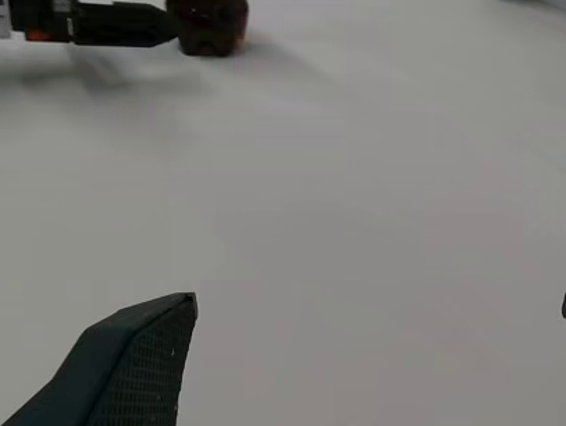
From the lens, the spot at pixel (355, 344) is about 22.6 cm away.
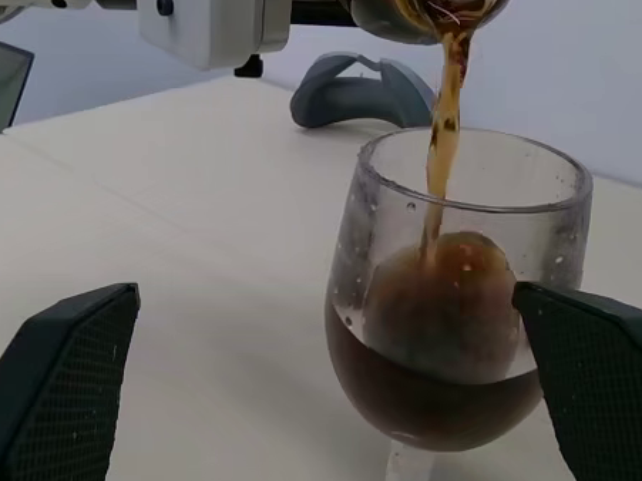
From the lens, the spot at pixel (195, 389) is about 30.1 cm away.
